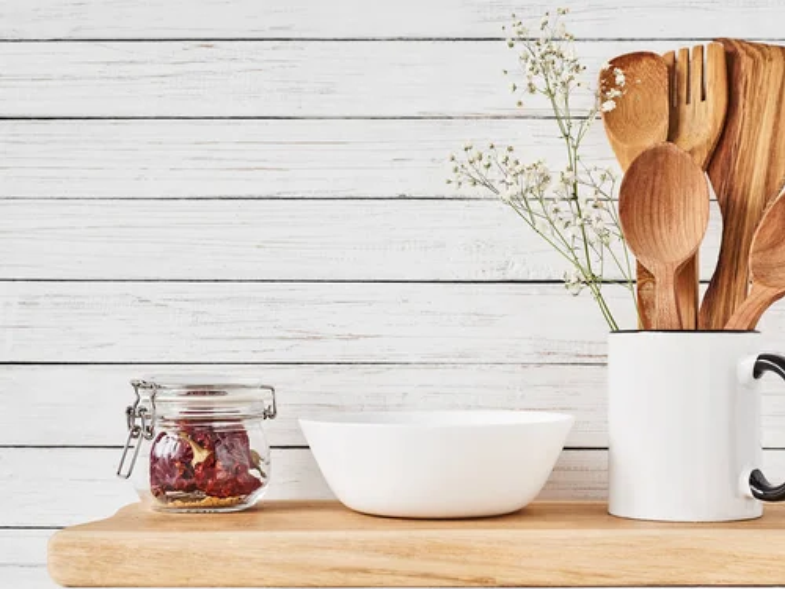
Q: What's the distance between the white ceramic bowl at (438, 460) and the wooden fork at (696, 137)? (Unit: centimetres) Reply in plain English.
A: Roughly 23.5 centimeters in a straight line.
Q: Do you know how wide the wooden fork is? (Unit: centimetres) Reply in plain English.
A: 2.8 centimeters wide.
